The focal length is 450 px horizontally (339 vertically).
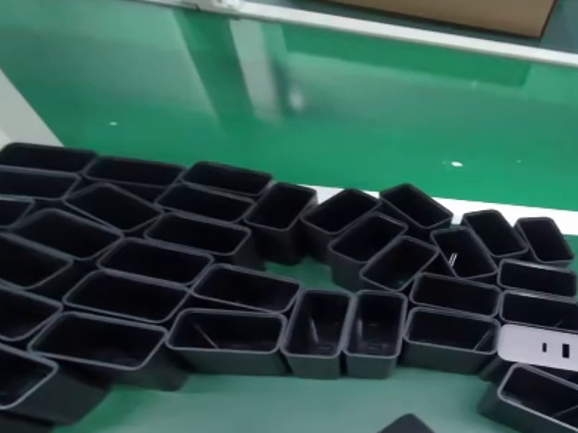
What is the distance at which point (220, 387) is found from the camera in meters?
0.285

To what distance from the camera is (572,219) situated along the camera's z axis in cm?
38.7

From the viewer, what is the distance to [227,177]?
1.190 ft

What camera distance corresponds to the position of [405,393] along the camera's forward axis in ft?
0.852

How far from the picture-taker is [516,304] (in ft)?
0.883

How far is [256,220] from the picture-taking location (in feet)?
1.067

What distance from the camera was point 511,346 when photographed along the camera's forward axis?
0.222m

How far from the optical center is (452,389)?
10.02 inches
